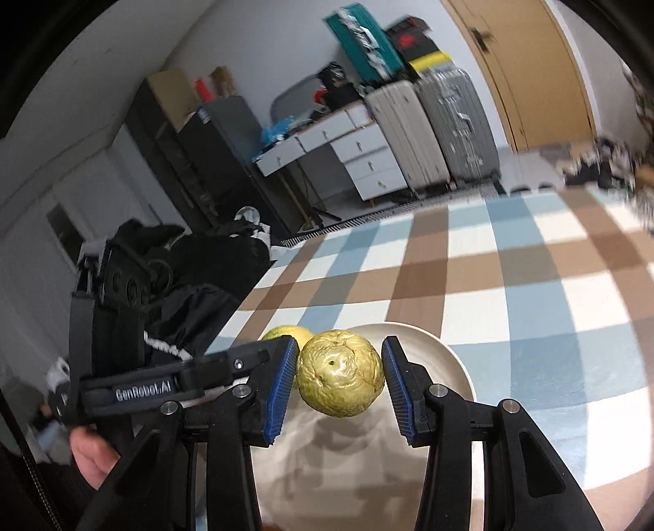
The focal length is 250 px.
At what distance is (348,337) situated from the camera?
0.12 meters

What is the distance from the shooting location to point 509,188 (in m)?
1.24

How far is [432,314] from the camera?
254mm

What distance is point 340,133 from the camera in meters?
1.52

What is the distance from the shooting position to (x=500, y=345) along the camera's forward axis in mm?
183

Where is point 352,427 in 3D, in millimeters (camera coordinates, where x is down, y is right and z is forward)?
(130, 12, 199)

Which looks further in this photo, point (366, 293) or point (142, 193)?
point (142, 193)

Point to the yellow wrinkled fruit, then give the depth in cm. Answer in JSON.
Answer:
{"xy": [340, 374], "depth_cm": 10.6}

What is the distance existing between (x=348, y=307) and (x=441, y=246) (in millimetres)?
159

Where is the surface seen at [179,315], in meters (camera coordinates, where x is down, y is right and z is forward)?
(0.096, -0.454, 0.608)

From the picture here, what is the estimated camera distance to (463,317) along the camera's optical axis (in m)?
0.23

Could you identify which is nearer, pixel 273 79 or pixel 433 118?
pixel 433 118

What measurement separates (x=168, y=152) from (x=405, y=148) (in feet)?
8.08

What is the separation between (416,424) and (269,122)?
100.91 inches

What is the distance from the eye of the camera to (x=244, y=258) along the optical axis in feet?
2.64

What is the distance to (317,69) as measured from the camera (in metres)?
1.52

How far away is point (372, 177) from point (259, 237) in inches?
44.37

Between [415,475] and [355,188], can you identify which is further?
[355,188]
